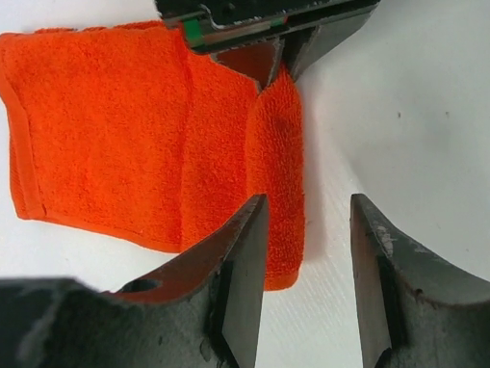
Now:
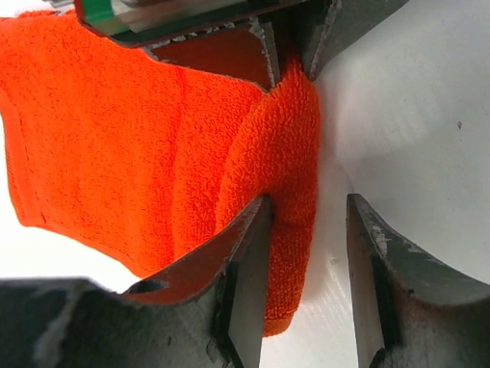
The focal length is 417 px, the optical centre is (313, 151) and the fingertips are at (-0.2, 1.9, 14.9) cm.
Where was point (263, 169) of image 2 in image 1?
[266, 149]
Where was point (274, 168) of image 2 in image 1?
[274, 149]
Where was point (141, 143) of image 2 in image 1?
[153, 135]
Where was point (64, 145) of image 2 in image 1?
[74, 142]
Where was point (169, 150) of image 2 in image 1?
[179, 139]
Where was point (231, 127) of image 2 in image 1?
[232, 119]
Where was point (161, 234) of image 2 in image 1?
[169, 209]
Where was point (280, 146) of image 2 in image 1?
[277, 132]
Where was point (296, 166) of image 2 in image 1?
[287, 146]
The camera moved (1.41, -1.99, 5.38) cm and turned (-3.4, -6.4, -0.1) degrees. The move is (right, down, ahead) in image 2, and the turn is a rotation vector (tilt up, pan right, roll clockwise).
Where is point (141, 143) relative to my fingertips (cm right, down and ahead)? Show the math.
In image 1: (153, 135)
Lens distortion: small
With the camera's turn undone = (153, 135) rotated by (3.4, 6.4, 0.1) degrees = (204, 111)
Disparity in x = 204 − 141 = 63 px
Pixels from centre = 204 − 313 = -109 px
Depth = (focal length × move right − pixels from centre × move ahead) / disparity = (417 × 1.41 − (-109) × 5.38) / 63 = (587.97 − (-586.42)) / 63 = 1174.39 / 63 = 18.6 cm
Right of the camera = (x − centre x) × depth / focal length = (141 − 313) × 18.6 / 417 = -7.7 cm
Down from the camera = (y − centre y) × depth / focal length = (143 − 151) × 18.6 / 417 = -0.4 cm
From the fingertips = (right, down, depth) − fingertips = (-7.7, -0.4, 18.6) − (-0.2, 1.9, 14.9) = (-7.5, -2.3, 3.7) cm
Is that point where the fingertips would close? no
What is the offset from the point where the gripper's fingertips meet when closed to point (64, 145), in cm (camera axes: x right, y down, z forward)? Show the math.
In image 1: (74, 142)
Lens distortion: small
With the camera's turn undone = (74, 142) rotated by (3.4, 6.4, 0.1) degrees = (132, 118)
Disparity in x = 132 − 64 = 68 px
Pixels from centre = 132 − 313 = -181 px
Depth = (focal length × move right − pixels from centre × move ahead) / disparity = (417 × 1.41 − (-181) × 5.38) / 68 = (587.97 − (-973.78)) / 68 = 1561.75 / 68 = 23.0 cm
Right of the camera = (x − centre x) × depth / focal length = (64 − 313) × 23.0 / 417 = -13.7 cm
Down from the camera = (y − centre y) × depth / focal length = (145 − 151) × 23.0 / 417 = -0.3 cm
From the fingertips = (right, down, depth) − fingertips = (-13.7, -0.3, 23.0) − (-0.2, 1.9, 14.9) = (-13.5, -2.2, 8.1) cm
Is that point where the fingertips would close? no
